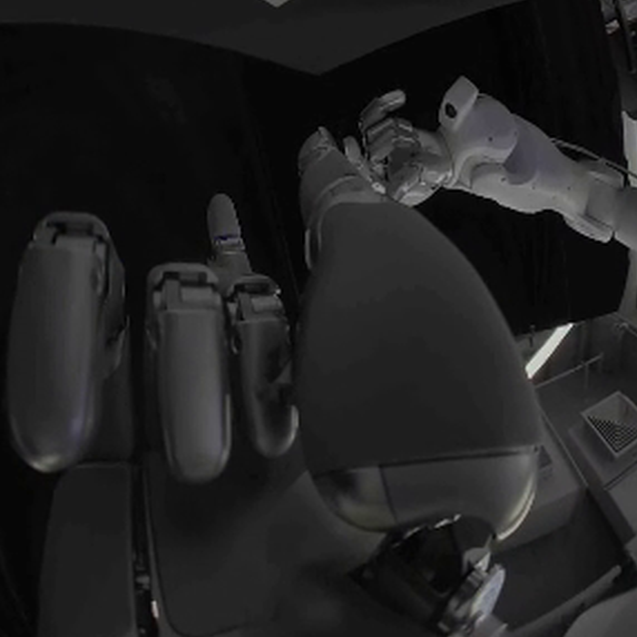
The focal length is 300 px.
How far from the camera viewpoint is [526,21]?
0.87m

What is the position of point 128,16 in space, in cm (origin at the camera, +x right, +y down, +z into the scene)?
(-21.8, -26.6, 21.7)

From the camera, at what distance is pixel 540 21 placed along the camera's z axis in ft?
2.79

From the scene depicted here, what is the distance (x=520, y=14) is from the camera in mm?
871

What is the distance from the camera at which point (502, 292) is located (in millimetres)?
1283

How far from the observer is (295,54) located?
51.2 cm

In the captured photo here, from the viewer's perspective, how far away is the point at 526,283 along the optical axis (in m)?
1.24

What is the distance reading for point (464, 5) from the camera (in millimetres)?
440

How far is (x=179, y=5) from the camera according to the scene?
0.24 m

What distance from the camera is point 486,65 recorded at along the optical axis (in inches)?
37.22
